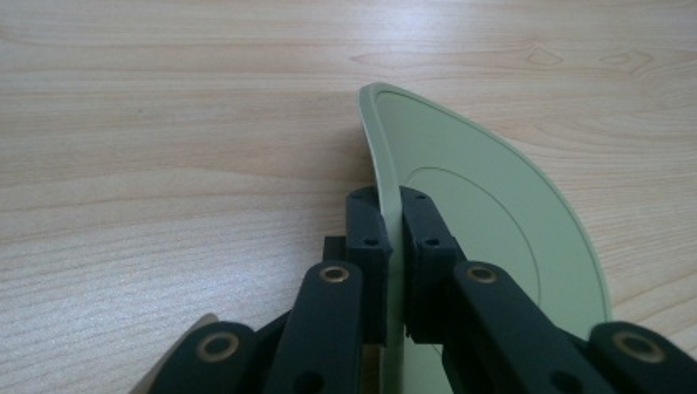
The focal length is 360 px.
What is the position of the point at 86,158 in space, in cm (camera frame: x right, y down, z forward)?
(-10.1, -1.5, 13.7)

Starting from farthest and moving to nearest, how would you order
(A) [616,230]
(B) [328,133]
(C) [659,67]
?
(C) [659,67]
(A) [616,230]
(B) [328,133]

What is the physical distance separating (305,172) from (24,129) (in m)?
0.11

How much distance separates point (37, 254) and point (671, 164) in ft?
1.10

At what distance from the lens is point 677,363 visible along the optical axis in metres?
0.05

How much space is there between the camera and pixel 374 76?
0.20 metres

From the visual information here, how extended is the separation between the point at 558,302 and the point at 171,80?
200 mm

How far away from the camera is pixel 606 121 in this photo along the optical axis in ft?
0.76

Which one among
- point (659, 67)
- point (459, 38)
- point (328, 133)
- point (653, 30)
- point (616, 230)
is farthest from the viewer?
point (653, 30)

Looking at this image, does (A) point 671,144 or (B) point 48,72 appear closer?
(B) point 48,72

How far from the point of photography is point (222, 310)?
128mm

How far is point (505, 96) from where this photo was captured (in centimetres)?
21.7

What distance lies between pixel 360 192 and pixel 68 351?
10.4 centimetres

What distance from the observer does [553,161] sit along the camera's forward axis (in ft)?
0.67

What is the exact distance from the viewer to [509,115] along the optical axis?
0.21m

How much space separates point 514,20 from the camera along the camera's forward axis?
25.3cm

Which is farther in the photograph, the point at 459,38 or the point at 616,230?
the point at 459,38

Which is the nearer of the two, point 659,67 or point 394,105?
point 394,105

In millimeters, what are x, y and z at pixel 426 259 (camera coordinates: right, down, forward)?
(17, 13, 78)

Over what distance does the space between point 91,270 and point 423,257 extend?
0.11m

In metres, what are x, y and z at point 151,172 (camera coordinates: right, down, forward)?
(-0.078, -0.010, 0.142)

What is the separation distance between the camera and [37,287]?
4.59 inches

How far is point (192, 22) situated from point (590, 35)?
11.06 inches
